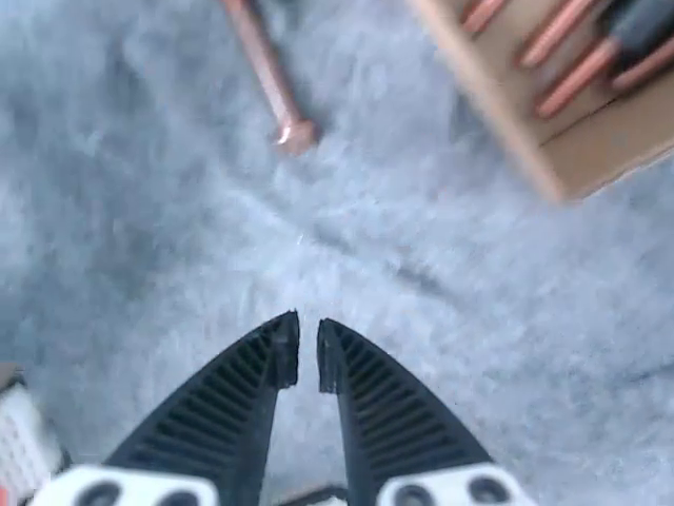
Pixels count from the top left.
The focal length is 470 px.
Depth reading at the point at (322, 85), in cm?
around 17.0 cm
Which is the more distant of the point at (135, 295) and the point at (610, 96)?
the point at (135, 295)
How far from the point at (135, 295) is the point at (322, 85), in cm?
around 12.1 cm
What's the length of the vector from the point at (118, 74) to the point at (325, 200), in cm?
around 8.7 cm
